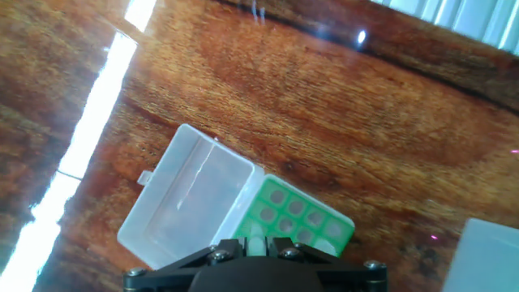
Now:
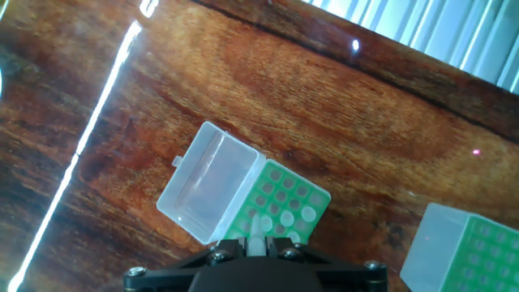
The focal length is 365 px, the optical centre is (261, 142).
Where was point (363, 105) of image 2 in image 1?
[380, 99]
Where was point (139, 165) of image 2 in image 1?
[99, 191]
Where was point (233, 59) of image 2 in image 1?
[212, 51]
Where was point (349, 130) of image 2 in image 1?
[363, 133]
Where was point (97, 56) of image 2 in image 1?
[41, 57]
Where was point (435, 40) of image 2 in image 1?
[465, 12]
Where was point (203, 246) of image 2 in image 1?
hidden
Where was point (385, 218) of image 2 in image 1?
[414, 241]
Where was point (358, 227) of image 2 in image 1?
[382, 255]
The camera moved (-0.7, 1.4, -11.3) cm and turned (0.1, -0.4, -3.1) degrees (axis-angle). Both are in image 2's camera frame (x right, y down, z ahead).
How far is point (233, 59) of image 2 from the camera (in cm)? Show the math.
Match in image 1: (212, 51)
Lens distortion: small
Corrected for the turn = (212, 51) rotated by (-0.1, 0.4, 3.1) degrees = (220, 49)
Parallax in x = 220 - 233 = -13 px
Pixels from centre = 220 - 261 = -41 px
Depth = (focal length * move right - pixels from centre * move ahead) / parallax = (365 * (-0.7) - (-41) * (-11.3)) / (-13) = (-255.5 - 463.3) / (-13) = -718.8 / (-13) = 55.3 cm
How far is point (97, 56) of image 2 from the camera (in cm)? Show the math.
Match in image 1: (41, 57)
Lens distortion: small
Corrected for the turn = (41, 57) rotated by (-0.1, 0.4, 3.1) degrees = (49, 46)
Parallax in x = 49 - 97 = -48 px
Pixels from centre = 49 - 261 = -212 px
Depth = (focal length * move right - pixels from centre * move ahead) / parallax = (365 * (-0.7) - (-212) * (-11.3)) / (-48) = (-255.5 - 2395.6) / (-48) = -2651.1 / (-48) = 55.2 cm
